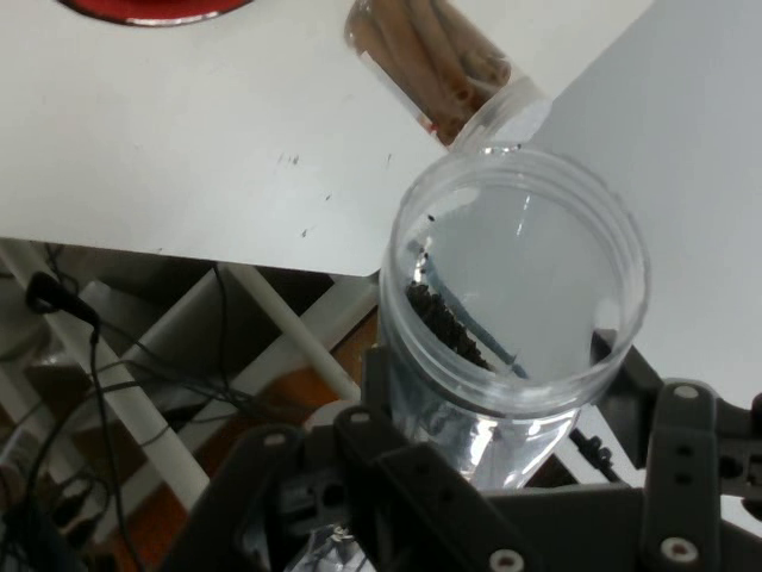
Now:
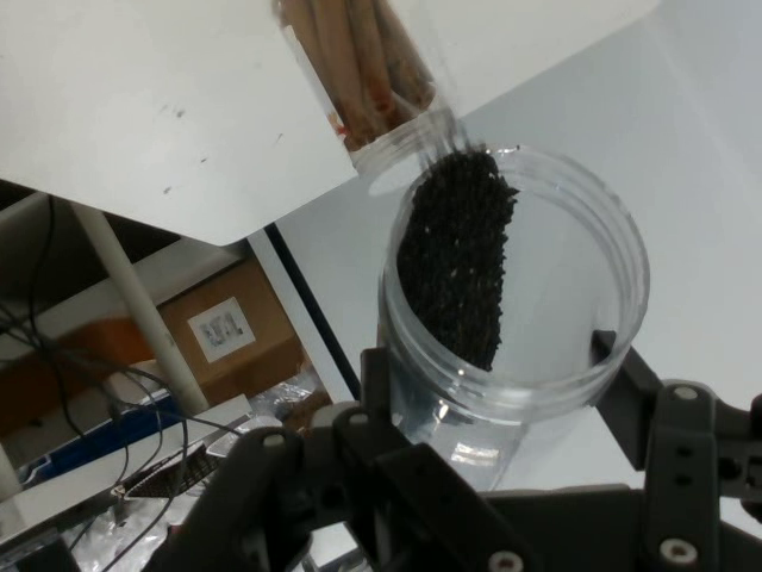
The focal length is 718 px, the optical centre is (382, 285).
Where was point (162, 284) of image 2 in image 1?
[329, 328]
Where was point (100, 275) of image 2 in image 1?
[275, 334]
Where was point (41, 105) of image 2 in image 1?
[178, 183]
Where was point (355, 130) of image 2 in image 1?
[443, 123]
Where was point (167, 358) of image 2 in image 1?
[348, 394]
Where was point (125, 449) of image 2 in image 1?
hidden
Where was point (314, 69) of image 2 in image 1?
[394, 81]
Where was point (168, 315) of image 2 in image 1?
[341, 356]
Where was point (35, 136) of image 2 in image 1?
[181, 211]
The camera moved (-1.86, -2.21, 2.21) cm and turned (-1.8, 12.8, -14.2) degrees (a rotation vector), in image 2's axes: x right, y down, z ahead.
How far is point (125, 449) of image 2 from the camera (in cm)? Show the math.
Match in image 1: hidden, so can't triangulate
Depth ≈ 81.7 cm
